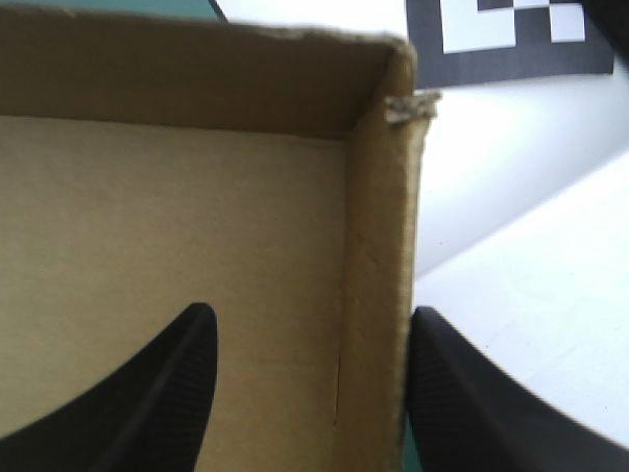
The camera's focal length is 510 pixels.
> depth from camera for pixel <97, 282>
20.5 centimetres
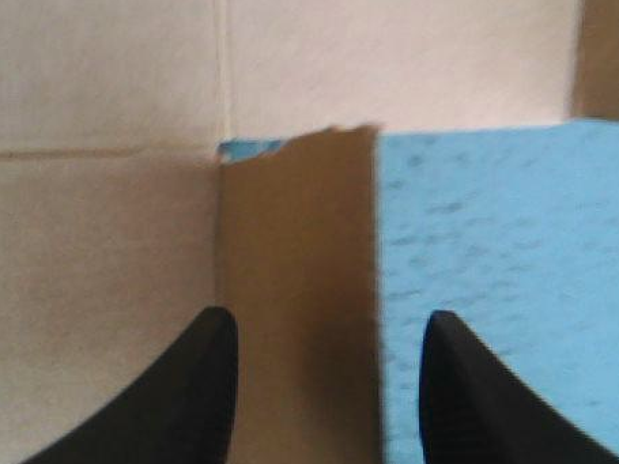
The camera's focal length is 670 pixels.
> depth from camera for pixel <498, 4>
17.7 centimetres
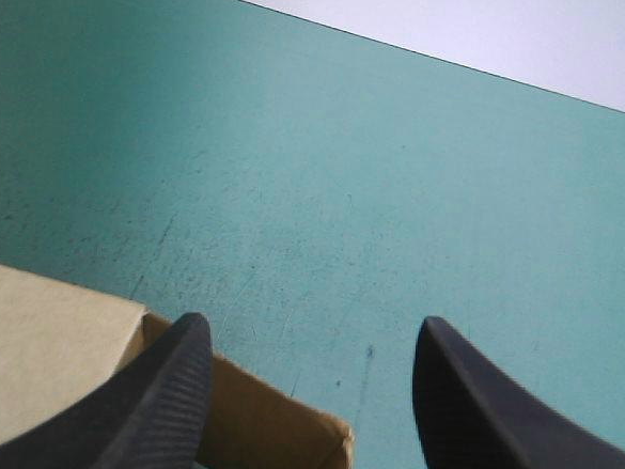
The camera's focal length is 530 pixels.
> depth from camera for pixel <620, 464>
6.9 centimetres
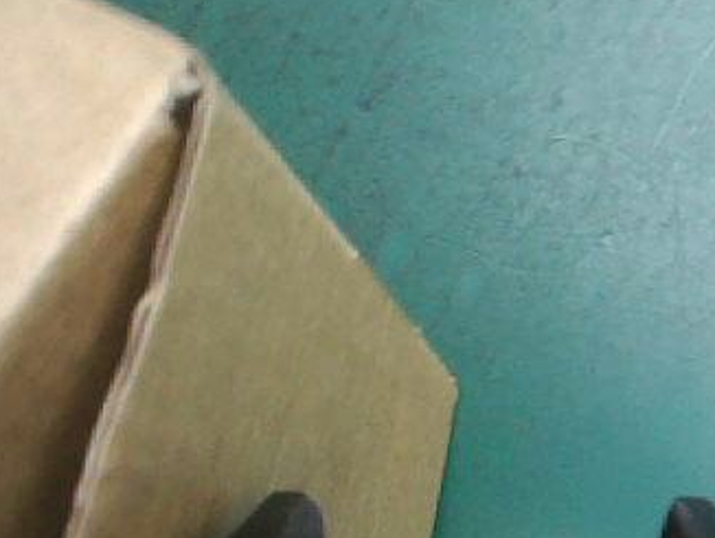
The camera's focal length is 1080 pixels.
> depth from camera for pixel <470, 266>
26.9 centimetres
